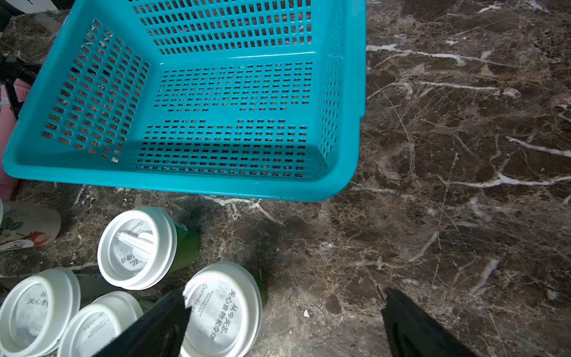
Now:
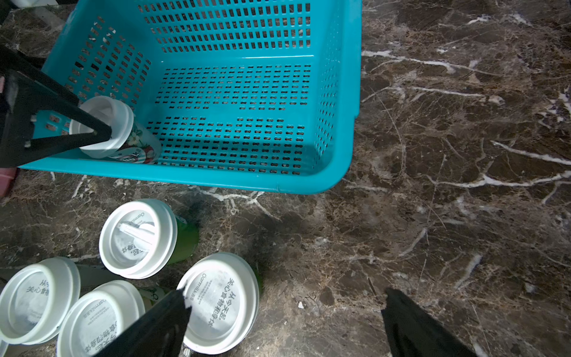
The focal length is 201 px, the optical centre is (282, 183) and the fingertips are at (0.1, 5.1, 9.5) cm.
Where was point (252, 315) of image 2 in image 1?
[255, 327]
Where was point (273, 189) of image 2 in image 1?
[274, 197]
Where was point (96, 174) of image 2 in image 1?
[95, 183]
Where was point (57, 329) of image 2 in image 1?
[57, 342]
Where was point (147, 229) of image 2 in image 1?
[146, 238]
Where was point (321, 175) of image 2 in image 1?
[325, 180]
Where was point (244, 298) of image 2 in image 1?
[247, 310]
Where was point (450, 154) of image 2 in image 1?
[462, 152]
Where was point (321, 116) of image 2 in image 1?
[324, 116]
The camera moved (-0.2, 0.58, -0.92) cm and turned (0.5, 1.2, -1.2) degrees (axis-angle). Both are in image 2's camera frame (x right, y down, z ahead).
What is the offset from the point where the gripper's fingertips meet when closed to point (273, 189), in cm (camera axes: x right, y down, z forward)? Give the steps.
In image 1: (274, 197)
Lens distortion: small, but non-square pixels can throw off triangulation
Depth by eye ≈ 15.1 cm
Right of the camera = (x - centre x) × depth / focal length = (273 - 282) × 15.1 / 201 = -0.7 cm
Down from the camera = (y - centre y) × depth / focal length = (189 - 183) × 15.1 / 201 = 0.5 cm
From the fingertips = (right, down, depth) - fingertips = (-0.7, 0.5, 15.1) - (0.1, 5.1, 9.5) = (-0.8, -4.6, 5.6) cm
Would closing now pinch that exact spot? no
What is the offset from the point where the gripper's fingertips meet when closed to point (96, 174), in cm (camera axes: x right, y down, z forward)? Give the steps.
In image 1: (95, 183)
Lens distortion: small
Without the rotation = (95, 183) rotated by (-0.5, -1.2, 1.2) degrees = (87, 181)
Shift in x = 87 - 96 = -9 px, too small to triangulate
Depth by eye ≈ 18.2 cm
Right of the camera ≈ -17.0 cm
Down from the camera ≈ -0.8 cm
From the fingertips = (right, down, depth) - fingertips = (-17.0, -0.8, 18.2) - (0.1, 5.1, 9.5) = (-17.1, -5.9, 8.7) cm
Would closing now pinch that exact spot? no
